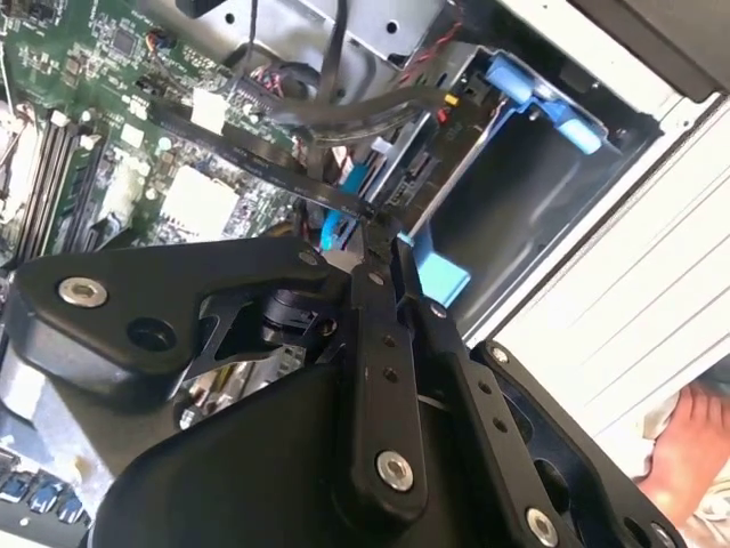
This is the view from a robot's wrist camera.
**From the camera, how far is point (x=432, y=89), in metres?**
0.155 m

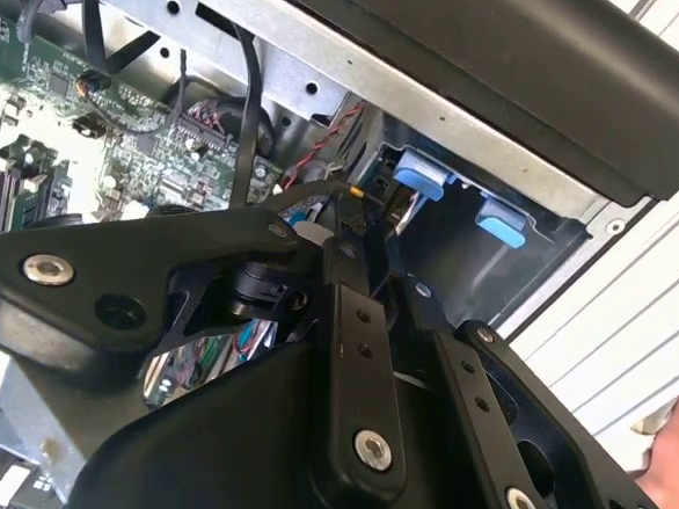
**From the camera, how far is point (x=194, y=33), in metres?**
0.179 m

